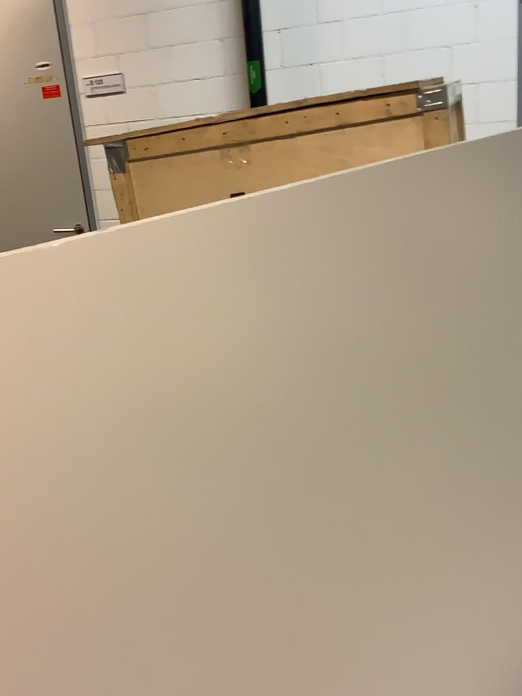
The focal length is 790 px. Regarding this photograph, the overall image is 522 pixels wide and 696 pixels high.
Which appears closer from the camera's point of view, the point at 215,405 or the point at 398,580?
the point at 215,405

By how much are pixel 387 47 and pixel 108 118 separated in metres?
1.35

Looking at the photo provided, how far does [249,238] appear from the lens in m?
1.26

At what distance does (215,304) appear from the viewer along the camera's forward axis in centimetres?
121

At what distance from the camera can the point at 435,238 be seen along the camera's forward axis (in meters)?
1.68

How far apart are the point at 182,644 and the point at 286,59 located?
2.71 metres

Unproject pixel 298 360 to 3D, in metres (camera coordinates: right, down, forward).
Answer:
(0.06, 0.02, 1.36)

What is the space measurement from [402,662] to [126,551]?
2.59ft

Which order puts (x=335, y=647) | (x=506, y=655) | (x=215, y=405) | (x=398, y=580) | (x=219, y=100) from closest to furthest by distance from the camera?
(x=215, y=405), (x=335, y=647), (x=398, y=580), (x=506, y=655), (x=219, y=100)

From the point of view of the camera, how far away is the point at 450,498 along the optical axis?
180cm

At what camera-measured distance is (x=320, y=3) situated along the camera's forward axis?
10.6ft

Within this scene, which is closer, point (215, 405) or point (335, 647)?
point (215, 405)

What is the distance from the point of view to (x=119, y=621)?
109 cm

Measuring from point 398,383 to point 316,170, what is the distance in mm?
539

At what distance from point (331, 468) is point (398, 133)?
2.54 feet

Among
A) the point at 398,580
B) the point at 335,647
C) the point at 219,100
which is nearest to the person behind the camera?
the point at 335,647

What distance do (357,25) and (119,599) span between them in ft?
8.98

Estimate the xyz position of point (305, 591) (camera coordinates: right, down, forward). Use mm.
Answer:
(78, 432, 1396)

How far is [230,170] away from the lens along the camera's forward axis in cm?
189

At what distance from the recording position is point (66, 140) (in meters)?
3.82

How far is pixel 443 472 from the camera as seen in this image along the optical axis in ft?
5.80

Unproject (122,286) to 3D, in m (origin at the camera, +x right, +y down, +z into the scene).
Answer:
(-0.19, -0.08, 1.08)
